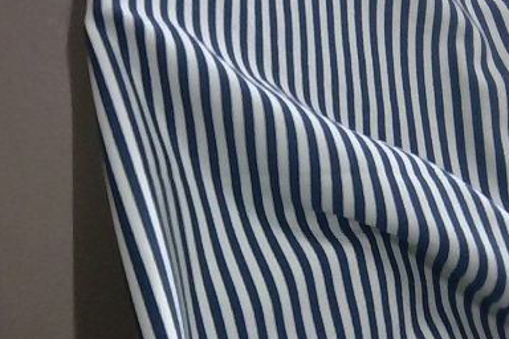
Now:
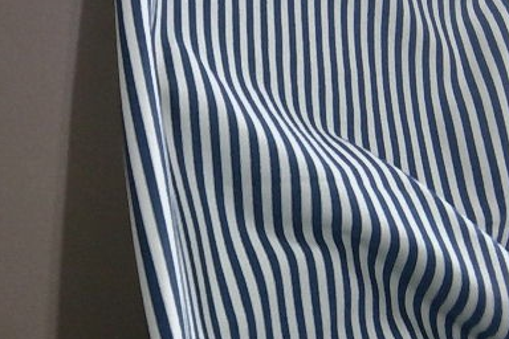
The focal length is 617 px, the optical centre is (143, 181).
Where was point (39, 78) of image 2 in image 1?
out of view
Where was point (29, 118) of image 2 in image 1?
out of view
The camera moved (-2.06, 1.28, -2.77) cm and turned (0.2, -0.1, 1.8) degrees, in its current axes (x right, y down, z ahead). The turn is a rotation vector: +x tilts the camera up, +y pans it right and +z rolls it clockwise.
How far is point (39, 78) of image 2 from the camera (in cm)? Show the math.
Match in image 1: out of view, so can't triangulate
Estimated depth ≈ 20.7 cm
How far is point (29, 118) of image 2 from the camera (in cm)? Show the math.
Match in image 1: out of view, so can't triangulate
Estimated depth ≈ 20.2 cm
